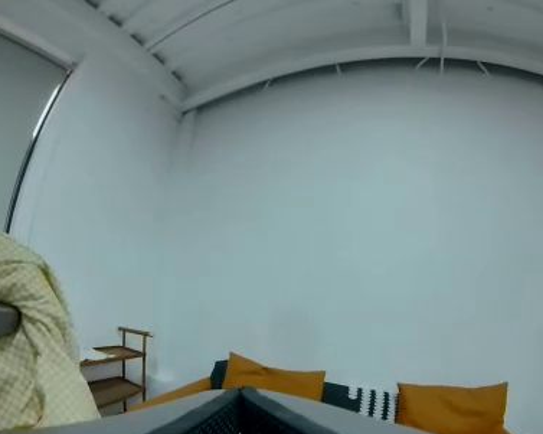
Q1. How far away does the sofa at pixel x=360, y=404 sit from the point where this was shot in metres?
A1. Roughly 0.72 m.

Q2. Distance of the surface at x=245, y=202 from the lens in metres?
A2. I'd say 1.41 m.

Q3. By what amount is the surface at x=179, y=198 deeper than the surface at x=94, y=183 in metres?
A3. I'd say 0.50 m.

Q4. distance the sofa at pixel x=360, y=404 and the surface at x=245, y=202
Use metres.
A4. Best guess: 1.29 m.

